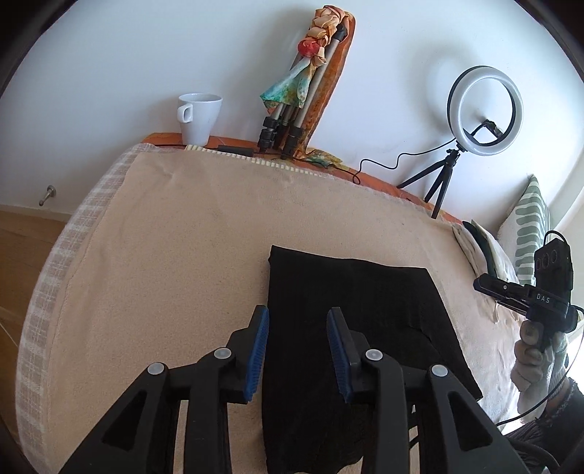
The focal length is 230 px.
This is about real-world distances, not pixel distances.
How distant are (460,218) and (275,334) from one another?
2.780 ft

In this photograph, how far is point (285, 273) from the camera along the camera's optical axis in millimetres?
227

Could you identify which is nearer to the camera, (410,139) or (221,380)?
(221,380)

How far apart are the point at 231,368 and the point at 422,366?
232 millimetres

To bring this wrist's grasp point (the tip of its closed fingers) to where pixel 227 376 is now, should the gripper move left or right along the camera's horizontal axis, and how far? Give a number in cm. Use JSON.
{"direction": "left", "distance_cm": 2.4}

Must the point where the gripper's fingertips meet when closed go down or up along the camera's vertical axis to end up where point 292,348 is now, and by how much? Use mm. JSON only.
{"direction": "down", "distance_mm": 46}

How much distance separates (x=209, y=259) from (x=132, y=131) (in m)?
0.426

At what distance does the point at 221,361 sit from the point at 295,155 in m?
0.424

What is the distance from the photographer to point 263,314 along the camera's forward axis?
0.346 ft

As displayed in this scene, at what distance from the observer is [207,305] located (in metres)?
0.182

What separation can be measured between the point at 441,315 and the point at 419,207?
33.9cm

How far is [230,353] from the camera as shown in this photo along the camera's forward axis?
0.075 metres

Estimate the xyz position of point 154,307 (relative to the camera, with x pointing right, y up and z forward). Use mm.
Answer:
(-121, -48, 162)

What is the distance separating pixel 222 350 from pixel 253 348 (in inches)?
0.48

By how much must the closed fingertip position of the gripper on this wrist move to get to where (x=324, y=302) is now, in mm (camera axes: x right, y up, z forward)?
(30, -15, 89)

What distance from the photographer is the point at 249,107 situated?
0.381 meters

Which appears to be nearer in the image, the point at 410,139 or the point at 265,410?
the point at 265,410

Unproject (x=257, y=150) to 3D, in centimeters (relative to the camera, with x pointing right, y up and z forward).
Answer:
(-7.5, 20.5, 41.4)

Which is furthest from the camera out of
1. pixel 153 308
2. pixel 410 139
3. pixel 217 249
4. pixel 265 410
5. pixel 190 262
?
pixel 410 139

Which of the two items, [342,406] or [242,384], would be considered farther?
[342,406]

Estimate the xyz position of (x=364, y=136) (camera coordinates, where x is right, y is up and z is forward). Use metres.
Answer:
(0.160, 0.267, 0.450)

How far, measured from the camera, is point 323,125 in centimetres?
42.6

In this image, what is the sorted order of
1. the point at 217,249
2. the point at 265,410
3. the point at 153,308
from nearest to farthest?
the point at 265,410, the point at 153,308, the point at 217,249

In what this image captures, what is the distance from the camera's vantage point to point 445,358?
21.8 centimetres

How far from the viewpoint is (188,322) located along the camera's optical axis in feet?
0.546

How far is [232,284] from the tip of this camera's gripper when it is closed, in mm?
95

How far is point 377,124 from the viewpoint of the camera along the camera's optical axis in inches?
16.81
